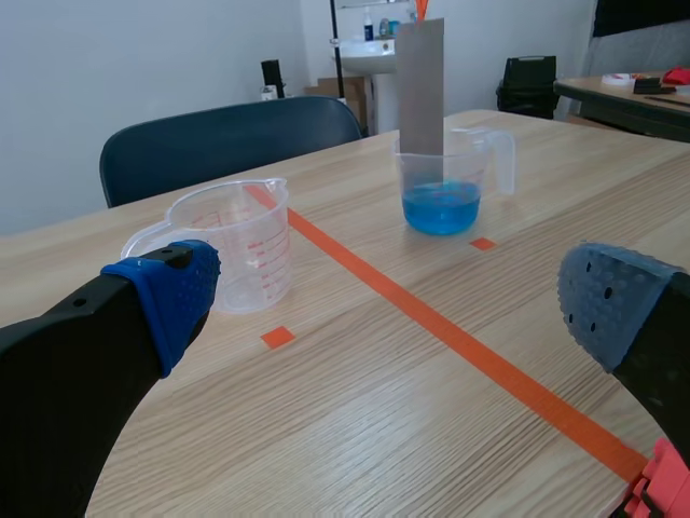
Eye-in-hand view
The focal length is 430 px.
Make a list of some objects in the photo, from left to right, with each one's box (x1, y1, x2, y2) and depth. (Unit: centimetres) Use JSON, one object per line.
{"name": "dark blue chair", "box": [100, 96, 361, 207], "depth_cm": 66.7}
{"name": "clear plastic measuring cup", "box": [122, 178, 291, 313], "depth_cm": 28.6}
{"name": "cardboard box", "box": [304, 77, 369, 128], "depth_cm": 264.2}
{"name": "white sink", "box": [340, 39, 396, 76], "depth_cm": 229.0}
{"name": "soap bottle", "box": [364, 8, 374, 41], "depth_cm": 256.0}
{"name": "clear plastic measuring cup", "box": [395, 127, 515, 235], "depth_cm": 39.4}
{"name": "gray flat strip", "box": [396, 19, 444, 155], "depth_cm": 33.5}
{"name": "white tape roll", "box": [602, 73, 635, 86], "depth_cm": 91.1}

